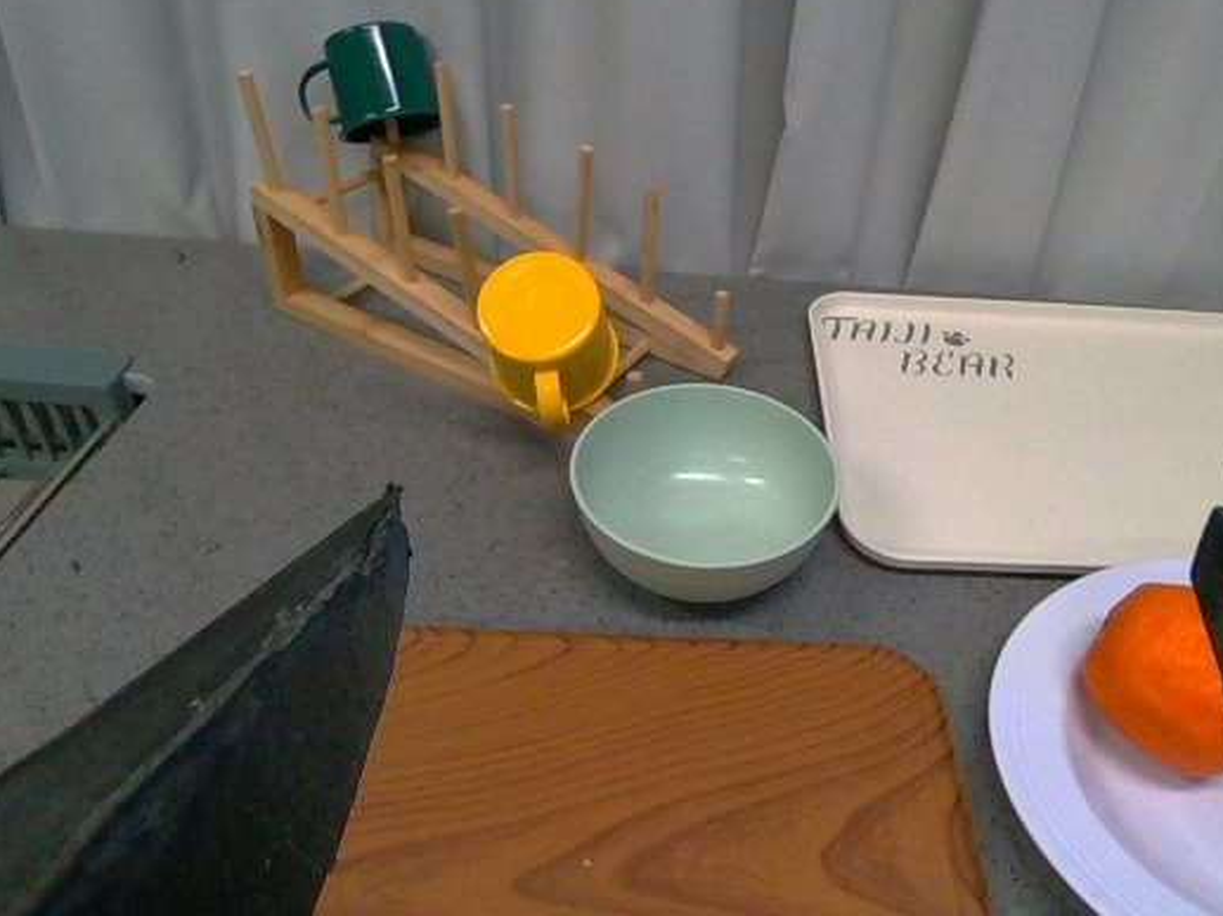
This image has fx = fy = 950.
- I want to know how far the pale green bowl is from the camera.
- ~53.0 cm
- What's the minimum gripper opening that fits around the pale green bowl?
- ~13.3 cm
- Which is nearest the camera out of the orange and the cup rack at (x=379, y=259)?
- the orange
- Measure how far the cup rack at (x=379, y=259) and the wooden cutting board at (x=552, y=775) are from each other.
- ~34.7 cm
